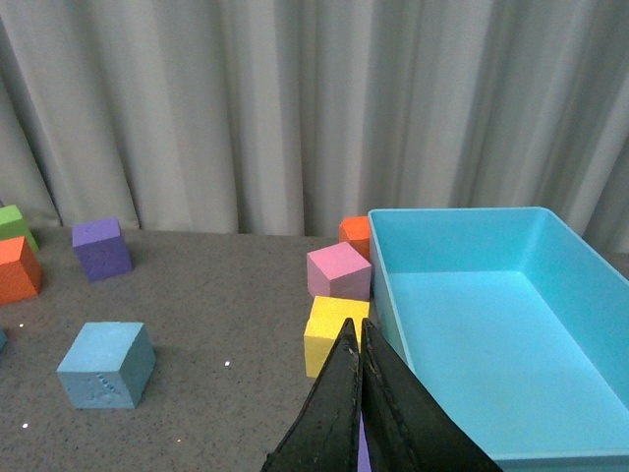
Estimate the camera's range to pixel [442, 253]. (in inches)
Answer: 21.7
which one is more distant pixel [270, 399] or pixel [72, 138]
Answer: pixel [72, 138]
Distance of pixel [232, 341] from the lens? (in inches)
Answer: 17.9
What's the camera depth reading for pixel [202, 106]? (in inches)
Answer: 21.5
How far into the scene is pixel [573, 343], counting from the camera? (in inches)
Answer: 17.7
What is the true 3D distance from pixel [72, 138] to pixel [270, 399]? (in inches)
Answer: 18.4
